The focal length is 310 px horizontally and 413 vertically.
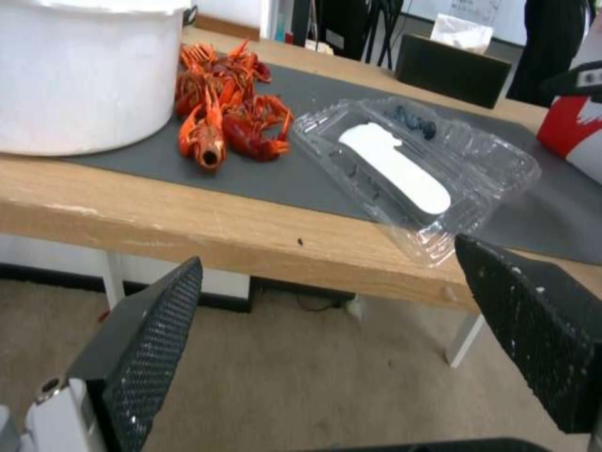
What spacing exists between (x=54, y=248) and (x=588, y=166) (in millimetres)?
1448

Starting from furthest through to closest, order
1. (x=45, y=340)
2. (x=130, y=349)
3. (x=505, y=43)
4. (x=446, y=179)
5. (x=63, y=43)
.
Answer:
(x=505, y=43), (x=45, y=340), (x=446, y=179), (x=63, y=43), (x=130, y=349)

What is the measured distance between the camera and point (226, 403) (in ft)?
3.073

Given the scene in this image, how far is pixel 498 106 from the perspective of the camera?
0.736m

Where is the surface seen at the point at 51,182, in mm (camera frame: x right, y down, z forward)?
(-182, -25, 219)

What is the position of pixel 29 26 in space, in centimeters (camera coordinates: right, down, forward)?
(-16.7, -9.3, 18.5)

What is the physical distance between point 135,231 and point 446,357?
1298 millimetres

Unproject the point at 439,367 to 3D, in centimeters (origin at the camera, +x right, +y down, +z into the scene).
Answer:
(54.2, 41.0, 118.4)

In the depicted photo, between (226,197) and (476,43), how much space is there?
2.327 ft

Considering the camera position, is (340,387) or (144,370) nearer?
(144,370)

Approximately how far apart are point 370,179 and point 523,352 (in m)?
0.219

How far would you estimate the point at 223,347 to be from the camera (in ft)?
3.486

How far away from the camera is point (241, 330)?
1123 millimetres

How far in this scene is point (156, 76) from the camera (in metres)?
0.263

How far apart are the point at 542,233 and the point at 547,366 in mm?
300

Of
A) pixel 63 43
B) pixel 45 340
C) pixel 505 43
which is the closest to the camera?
pixel 63 43

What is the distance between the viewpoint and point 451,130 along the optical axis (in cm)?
39.2

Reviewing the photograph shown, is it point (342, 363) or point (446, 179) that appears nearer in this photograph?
point (446, 179)

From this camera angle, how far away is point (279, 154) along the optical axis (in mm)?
306

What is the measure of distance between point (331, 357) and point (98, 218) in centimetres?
101.2

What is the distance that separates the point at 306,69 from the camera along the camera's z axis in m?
0.619

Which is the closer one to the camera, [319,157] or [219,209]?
[219,209]

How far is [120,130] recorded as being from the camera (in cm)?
25.3
